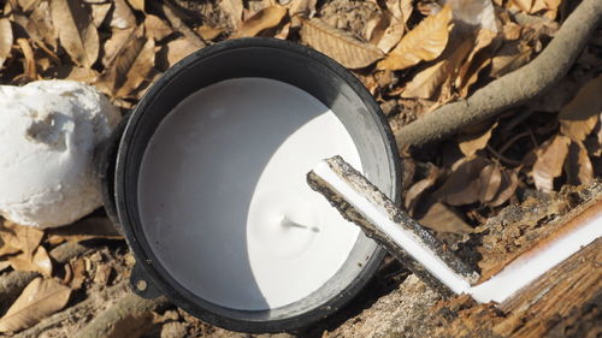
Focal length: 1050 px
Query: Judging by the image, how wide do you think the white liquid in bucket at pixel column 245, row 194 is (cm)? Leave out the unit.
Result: 12.5
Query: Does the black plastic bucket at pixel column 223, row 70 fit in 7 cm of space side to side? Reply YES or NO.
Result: NO.
